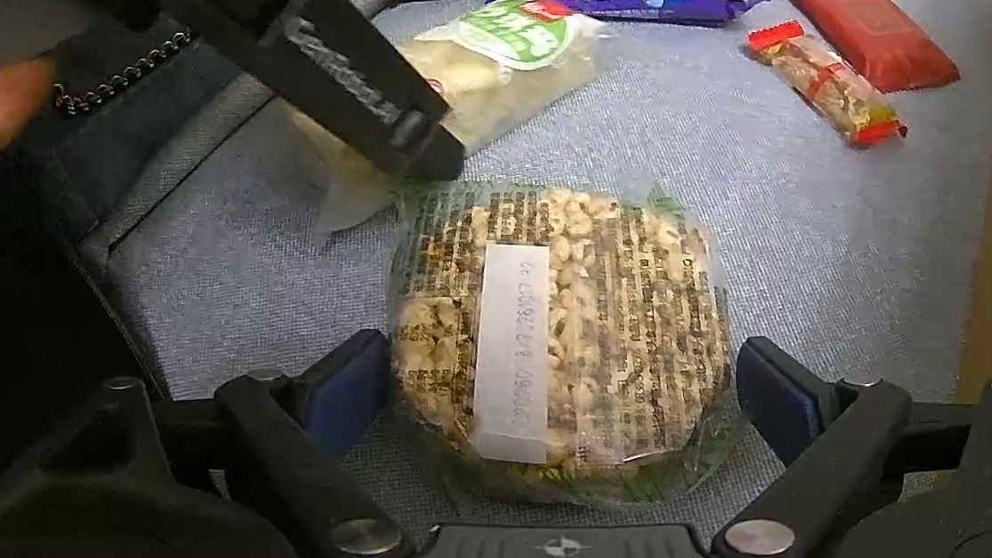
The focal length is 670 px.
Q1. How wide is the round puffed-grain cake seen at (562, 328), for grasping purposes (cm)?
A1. around 6.7 cm

